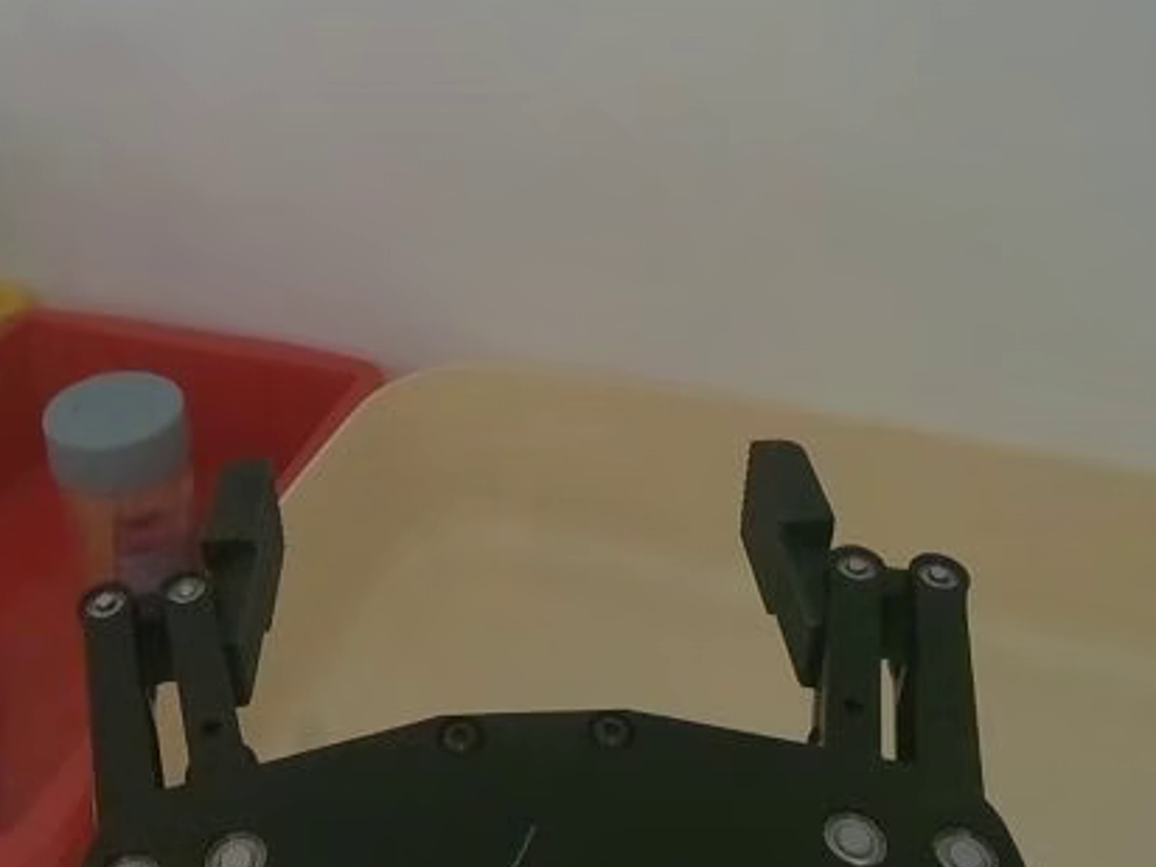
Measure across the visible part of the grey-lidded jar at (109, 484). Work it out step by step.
Physical span ≈ 4.3 cm
Endpoints: (65, 492), (189, 471)
Span in pixels = √((189 − 65)² + (492 − 471)²) = 126 px
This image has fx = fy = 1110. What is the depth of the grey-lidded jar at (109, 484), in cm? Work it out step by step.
Distance from the camera = focal length × physical span / span in pixels = 1110 × 4.3 / 126 = 37.9 cm
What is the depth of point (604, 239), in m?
0.42
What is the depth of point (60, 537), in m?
0.45
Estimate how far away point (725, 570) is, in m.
0.42
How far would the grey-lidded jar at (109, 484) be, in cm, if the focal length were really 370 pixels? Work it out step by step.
Distance from the camera = focal length × physical span / span in pixels = 370 × 4.3 / 126 = 12.6 cm
